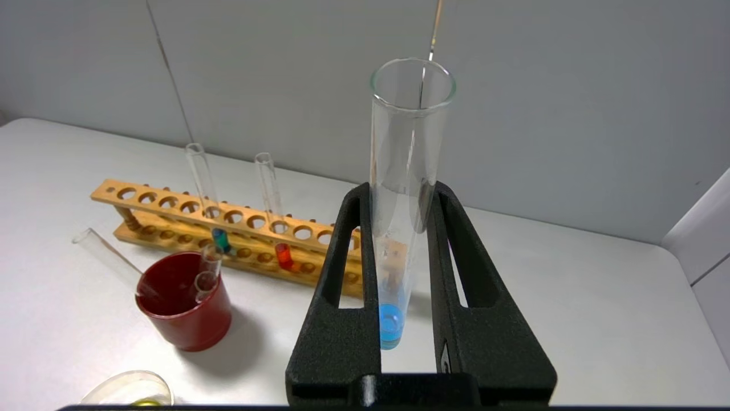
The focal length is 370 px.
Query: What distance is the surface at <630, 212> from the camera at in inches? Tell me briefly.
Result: 21.6 in.
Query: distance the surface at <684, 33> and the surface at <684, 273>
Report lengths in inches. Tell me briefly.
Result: 13.5 in or so.
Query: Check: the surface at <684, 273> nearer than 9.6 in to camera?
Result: no
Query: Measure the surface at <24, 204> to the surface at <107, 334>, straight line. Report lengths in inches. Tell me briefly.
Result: roughly 12.0 in
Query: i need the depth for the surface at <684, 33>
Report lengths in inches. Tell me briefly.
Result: Estimated at 15.1 in.
